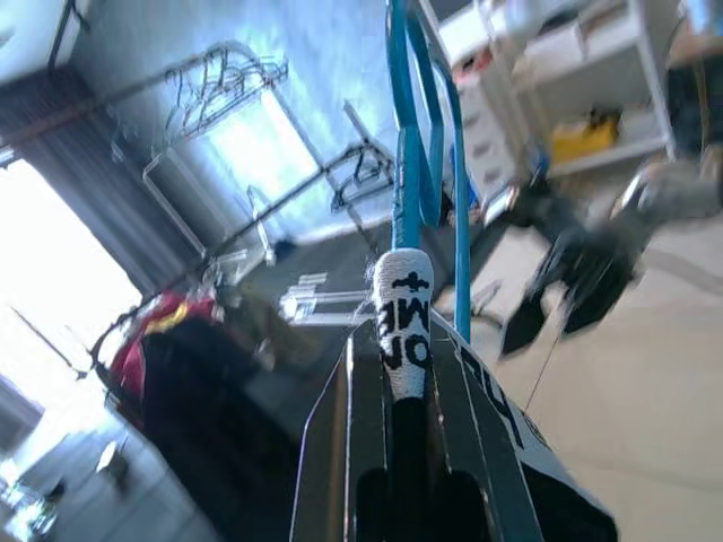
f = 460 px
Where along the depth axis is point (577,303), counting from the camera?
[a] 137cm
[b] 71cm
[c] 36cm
[c] 36cm
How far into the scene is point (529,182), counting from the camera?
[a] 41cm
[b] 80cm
[a] 41cm
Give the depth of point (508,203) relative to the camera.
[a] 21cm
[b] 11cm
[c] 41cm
[c] 41cm
